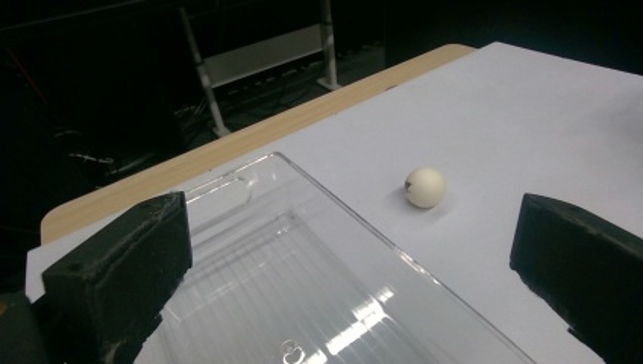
Before I pick it up, is the white ball wider than 1.5 centimeters?
=> yes
Determine the distance from the tray at column 302, row 291 to the white ball at column 425, row 185.
=> 15.2 centimeters
What's the distance from my viewpoint to the tray?
=> 28.4 centimeters
